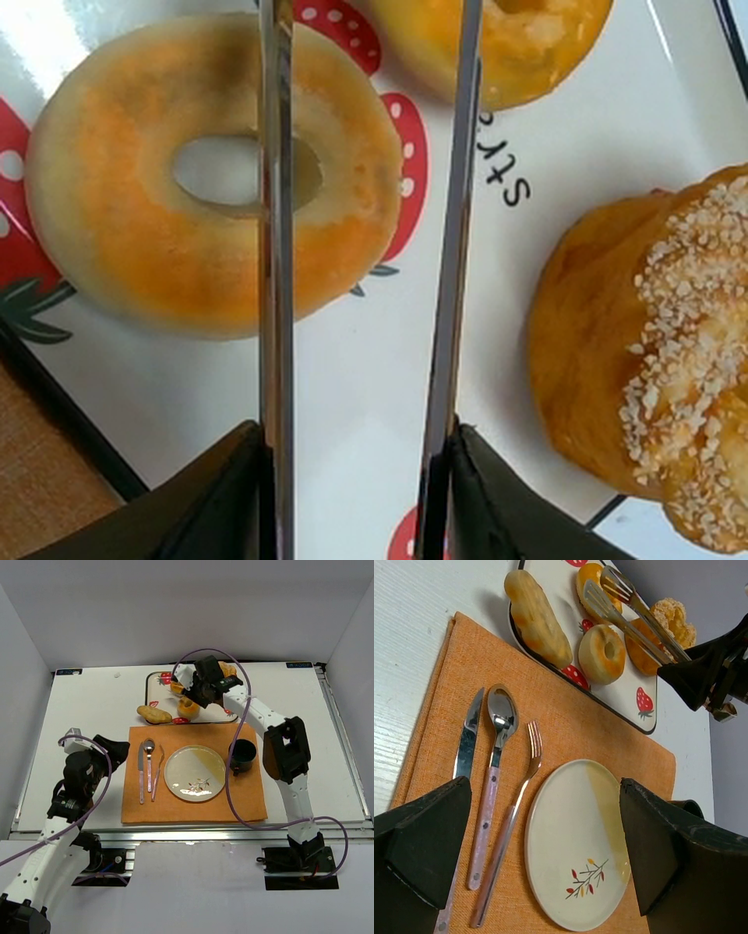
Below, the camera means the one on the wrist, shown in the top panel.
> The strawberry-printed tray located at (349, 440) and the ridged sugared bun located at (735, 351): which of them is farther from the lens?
Probably the strawberry-printed tray.
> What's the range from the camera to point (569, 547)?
Estimated at 8.4 cm.
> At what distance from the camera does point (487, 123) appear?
It's roughly 26.9 cm from the lens.
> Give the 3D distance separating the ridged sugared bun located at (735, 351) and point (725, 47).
I'd say 14.6 cm.
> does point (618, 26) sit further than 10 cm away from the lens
yes
